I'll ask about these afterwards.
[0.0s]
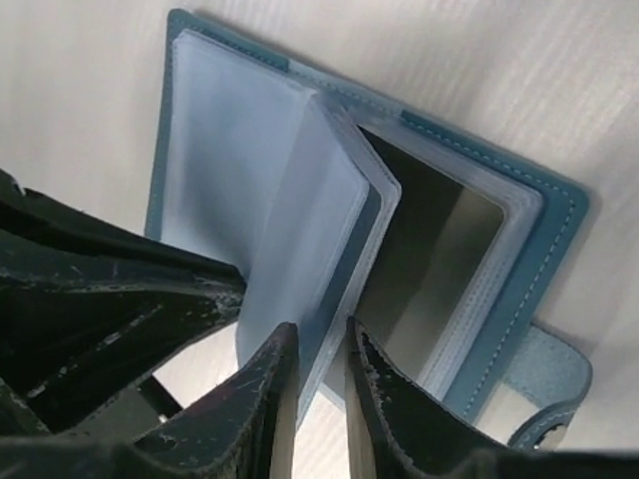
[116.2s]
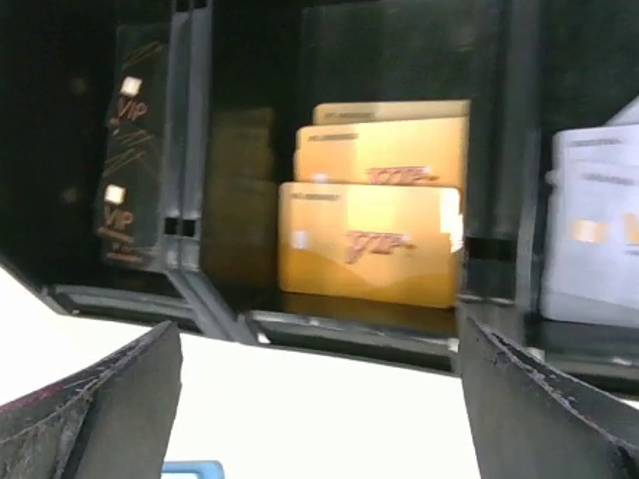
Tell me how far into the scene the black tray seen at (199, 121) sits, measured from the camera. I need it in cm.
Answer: 22.6
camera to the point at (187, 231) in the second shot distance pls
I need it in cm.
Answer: 22.7
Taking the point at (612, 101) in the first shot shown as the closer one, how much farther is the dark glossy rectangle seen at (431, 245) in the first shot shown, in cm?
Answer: 3.2
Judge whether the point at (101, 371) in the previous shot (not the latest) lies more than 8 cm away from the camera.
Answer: Yes
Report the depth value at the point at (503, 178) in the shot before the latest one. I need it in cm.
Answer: 15.1
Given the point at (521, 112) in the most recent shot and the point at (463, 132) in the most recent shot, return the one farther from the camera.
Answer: point at (463, 132) in the most recent shot
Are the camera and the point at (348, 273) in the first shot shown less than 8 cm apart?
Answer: No
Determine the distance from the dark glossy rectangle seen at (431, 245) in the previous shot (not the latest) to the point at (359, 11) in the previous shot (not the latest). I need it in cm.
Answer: 7.3
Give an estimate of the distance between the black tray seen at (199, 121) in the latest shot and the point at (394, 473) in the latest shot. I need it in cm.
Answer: 18.6
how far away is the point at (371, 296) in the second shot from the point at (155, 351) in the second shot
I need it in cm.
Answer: 15.4
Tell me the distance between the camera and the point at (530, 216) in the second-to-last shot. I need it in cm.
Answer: 14.9
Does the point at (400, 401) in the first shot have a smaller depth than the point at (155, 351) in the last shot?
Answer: Yes
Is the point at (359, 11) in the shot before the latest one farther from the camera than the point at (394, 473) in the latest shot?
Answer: No
